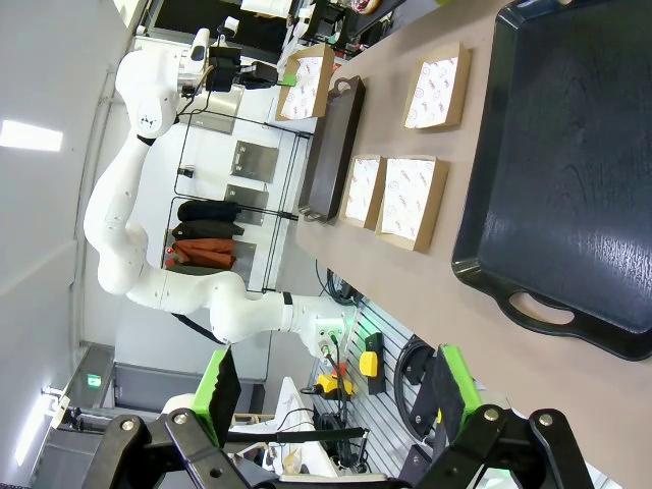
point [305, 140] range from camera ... 4.177 metres
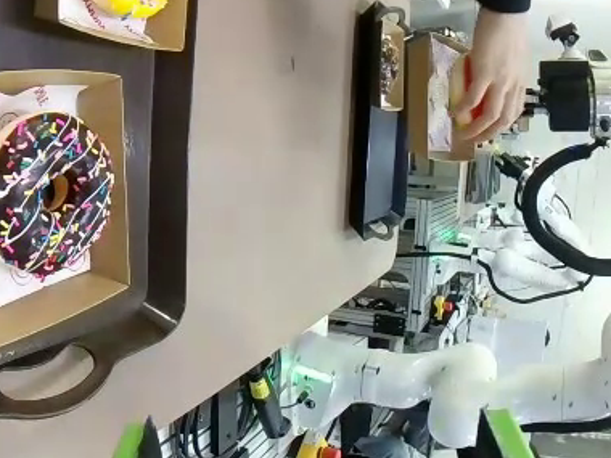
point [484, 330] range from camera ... 2.835 metres
